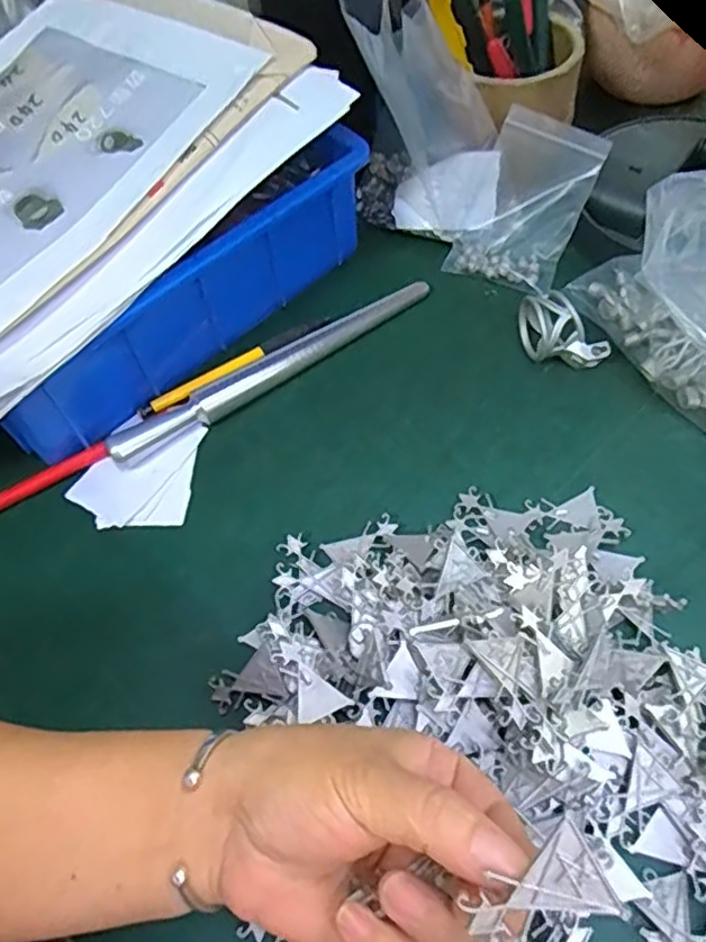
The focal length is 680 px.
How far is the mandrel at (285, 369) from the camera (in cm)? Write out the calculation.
Opposite edges: (109, 456), (429, 288)
True size ≈ 23.6 cm
Size in the image = √((429 - 109)² + (456 - 288)²) = 361 px
Distance = focal length · true size / size in the image = 680 · 23.6 / 361 = 44.5 cm
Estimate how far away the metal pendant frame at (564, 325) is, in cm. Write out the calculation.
Opposite edges: (520, 342), (609, 342)
True size ≈ 5.6 cm
Size in the image = 609 - 520 = 89 px
Distance = focal length · true size / size in the image = 680 · 5.6 / 89 = 42.8 cm
